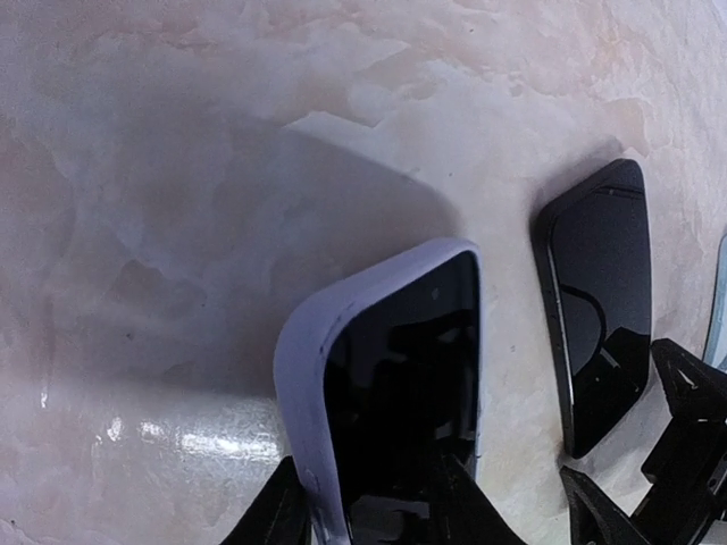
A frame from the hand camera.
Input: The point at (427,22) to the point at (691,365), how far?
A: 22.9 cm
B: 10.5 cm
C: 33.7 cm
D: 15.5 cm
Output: A
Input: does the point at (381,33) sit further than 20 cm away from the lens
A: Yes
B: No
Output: B
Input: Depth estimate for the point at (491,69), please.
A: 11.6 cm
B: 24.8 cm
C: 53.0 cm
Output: A
